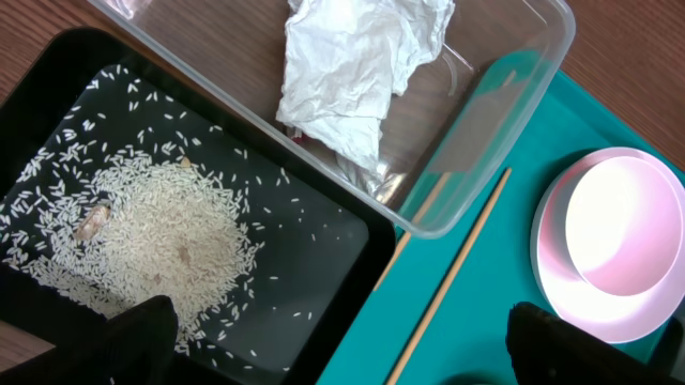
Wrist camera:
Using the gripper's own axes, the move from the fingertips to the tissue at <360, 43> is 11 mm right, 59 mm up and 201 mm forward.
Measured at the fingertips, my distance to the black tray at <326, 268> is 198 mm.
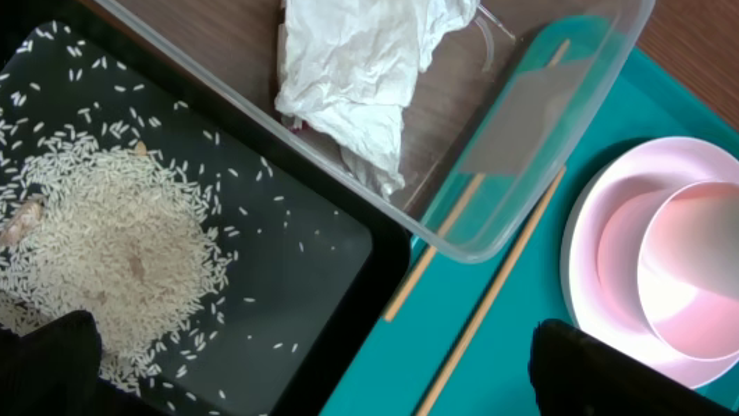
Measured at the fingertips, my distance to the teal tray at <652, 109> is 372 mm.
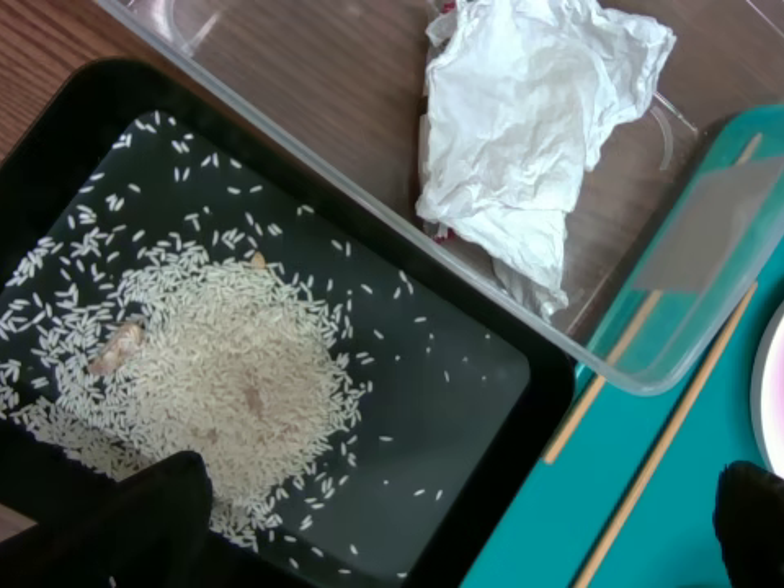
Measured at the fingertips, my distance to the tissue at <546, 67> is 219 mm.
